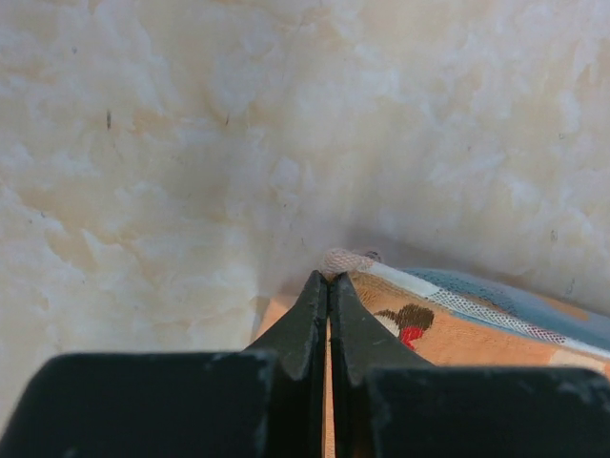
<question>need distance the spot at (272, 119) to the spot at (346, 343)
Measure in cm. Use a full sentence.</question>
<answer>The direct distance between the spot at (272, 119) and the spot at (346, 343) works out to 15.7 centimeters.</answer>
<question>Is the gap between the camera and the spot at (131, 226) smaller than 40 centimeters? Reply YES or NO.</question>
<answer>YES</answer>
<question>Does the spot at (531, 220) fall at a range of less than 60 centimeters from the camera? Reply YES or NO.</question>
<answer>YES</answer>
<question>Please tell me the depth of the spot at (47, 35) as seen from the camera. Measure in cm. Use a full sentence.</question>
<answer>From the look of it, the spot at (47, 35) is 19.7 centimeters from the camera.</answer>
